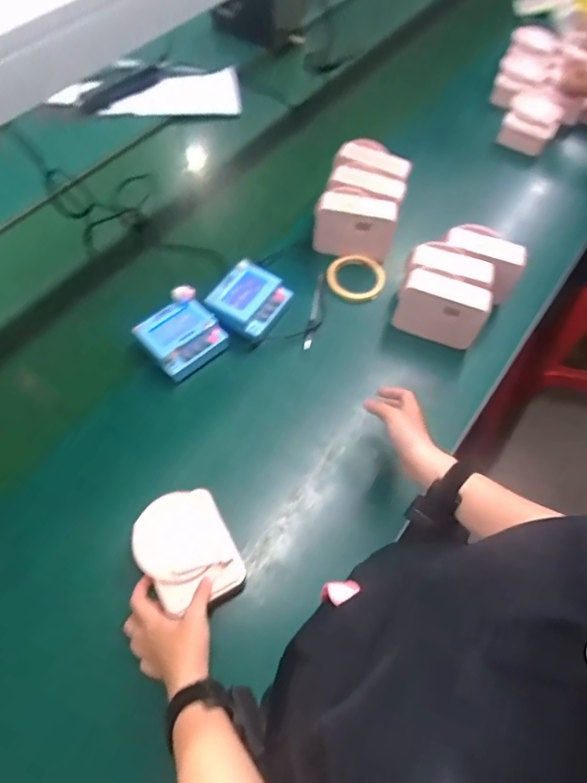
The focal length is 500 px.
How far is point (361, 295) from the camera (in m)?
0.837
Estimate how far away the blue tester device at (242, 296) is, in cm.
79.0
